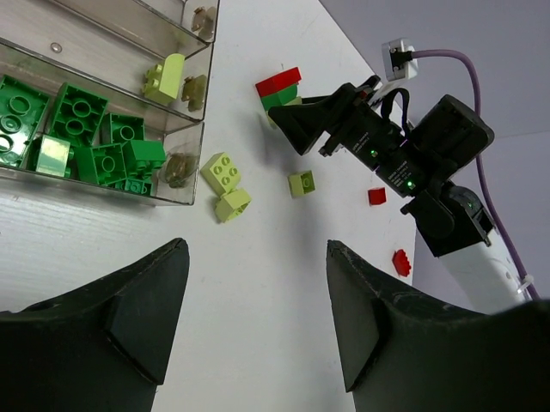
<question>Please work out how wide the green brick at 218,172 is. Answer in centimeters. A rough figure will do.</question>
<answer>About 4 centimetres</answer>
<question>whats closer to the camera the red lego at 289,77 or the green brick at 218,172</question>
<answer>The green brick</answer>
